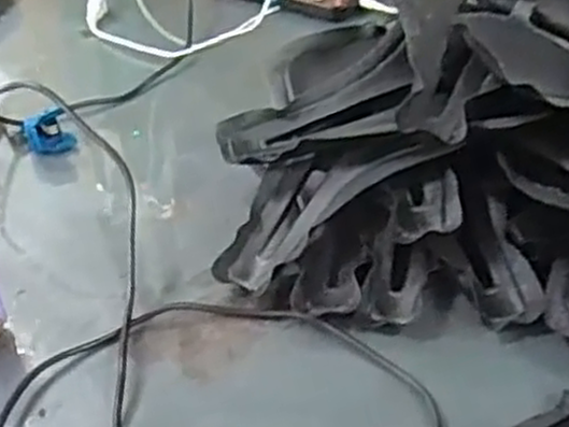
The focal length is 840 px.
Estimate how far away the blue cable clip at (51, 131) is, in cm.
71.5
